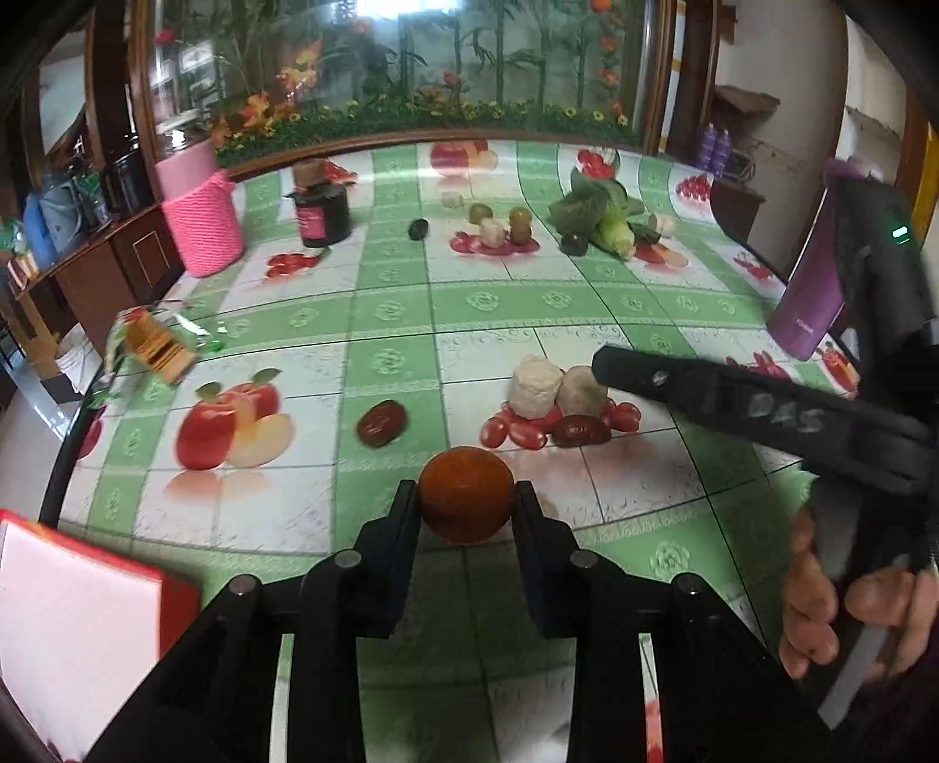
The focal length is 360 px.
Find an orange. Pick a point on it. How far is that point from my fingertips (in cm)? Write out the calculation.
Where the fingertips would meet: at (465, 491), depth ≈ 13.1 cm
Orange: at (467, 495), depth ≈ 10.4 cm
Forward = object depth - fingertip depth = 10.4 - 13.1 = -2.7 cm
Right of the fingertips ≈ 0.1 cm
Down from the fingertips ≈ -0.6 cm
Straight-line distance = √(forward² + right² + down²) = √((-2.7)² + 0.1² + (-0.6)²) = 2.8 cm
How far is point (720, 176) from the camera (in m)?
0.96
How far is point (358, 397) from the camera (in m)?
0.20
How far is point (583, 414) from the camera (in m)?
0.18
